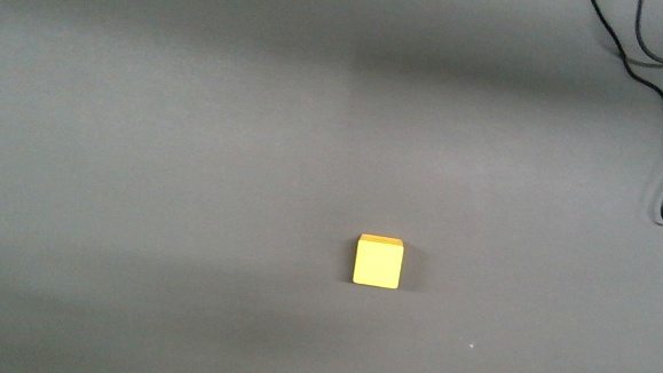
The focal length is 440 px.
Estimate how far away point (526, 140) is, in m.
0.520
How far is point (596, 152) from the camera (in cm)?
52.0
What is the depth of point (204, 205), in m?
0.542
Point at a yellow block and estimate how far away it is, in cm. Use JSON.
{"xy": [378, 267], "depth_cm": 49.6}
